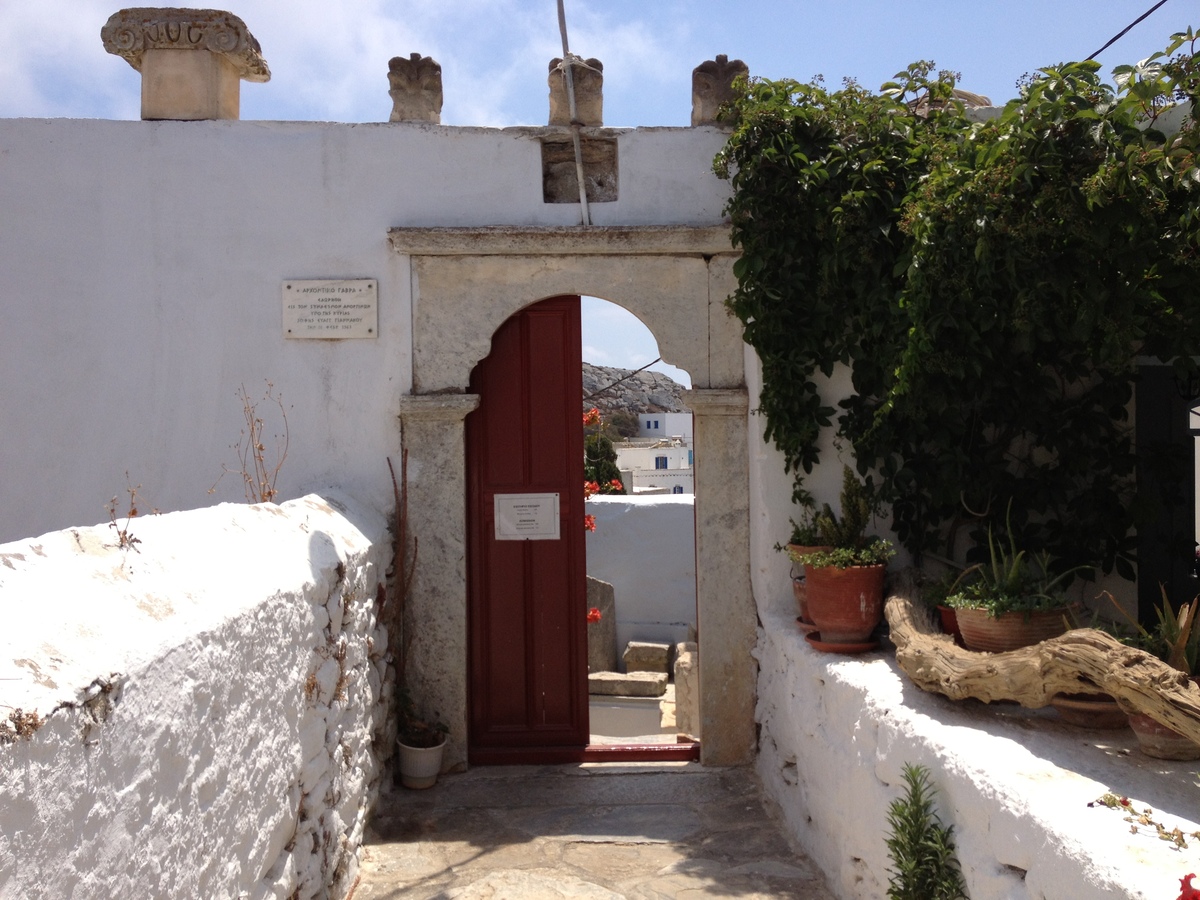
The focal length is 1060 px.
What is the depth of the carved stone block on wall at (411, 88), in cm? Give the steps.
Edges: (415, 52), (415, 122)
True span ≈ 34.7 cm
Span in pixels = 122 - 52 = 70 px
Depth = focal length * true span / span in pixels = 1060 * 34.7 / 70 = 525.5 cm
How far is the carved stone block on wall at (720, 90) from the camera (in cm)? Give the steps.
Edges: (736, 59), (691, 125)
True span ≈ 39.4 cm
Span in pixels = sqrt((736 - 691)^2 + (125 - 59)^2) = 80 px
Depth = focal length * true span / span in pixels = 1060 * 39.4 / 80 = 522.0 cm
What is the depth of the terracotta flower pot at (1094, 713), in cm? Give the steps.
Edges: (1056, 710), (1124, 712)
True span ≈ 18.5 cm
Span in pixels = sqrt((1124 - 1056)^2 + (712 - 710)^2) = 68 px
Depth = focal length * true span / span in pixels = 1060 * 18.5 / 68 = 288.4 cm
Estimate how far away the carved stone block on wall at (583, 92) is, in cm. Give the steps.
Edges: (569, 54), (569, 125)
True span ≈ 35.4 cm
Span in pixels = 125 - 54 = 71 px
Depth = focal length * true span / span in pixels = 1060 * 35.4 / 71 = 528.5 cm
